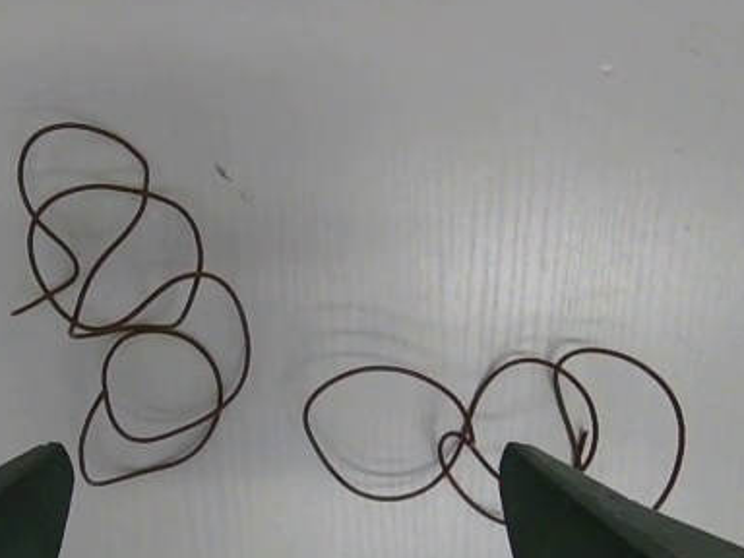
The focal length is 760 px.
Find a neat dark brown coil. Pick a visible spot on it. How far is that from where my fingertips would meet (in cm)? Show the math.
Where the fingertips would meet: pixel (254, 473), depth ≈ 14.9 cm
Neat dark brown coil: pixel (128, 328), depth ≈ 28.2 cm
Forward = object depth - fingertip depth = 28.2 - 14.9 = 13.3 cm
Right of the fingertips ≈ -4.8 cm
Down from the fingertips ≈ -3.9 cm
Straight-line distance = sqrt(forward^2 + right^2 + down^2) = sqrt(13.3^2 + (-4.8)^2 + (-3.9)^2) = 14.7 cm
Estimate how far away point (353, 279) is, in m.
0.272
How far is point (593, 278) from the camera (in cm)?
26.5
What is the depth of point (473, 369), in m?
0.275
